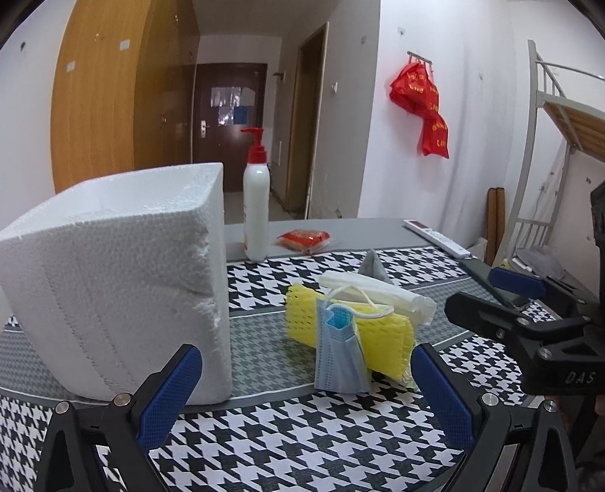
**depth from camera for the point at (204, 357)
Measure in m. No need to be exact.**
~0.14 m

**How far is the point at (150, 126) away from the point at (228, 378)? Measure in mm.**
~1715 mm

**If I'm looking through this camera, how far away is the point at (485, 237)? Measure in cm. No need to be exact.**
~201 cm

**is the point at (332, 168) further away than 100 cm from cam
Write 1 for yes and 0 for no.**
1

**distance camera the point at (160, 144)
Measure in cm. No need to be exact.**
~161 cm

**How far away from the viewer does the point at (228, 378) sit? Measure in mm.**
~165 mm

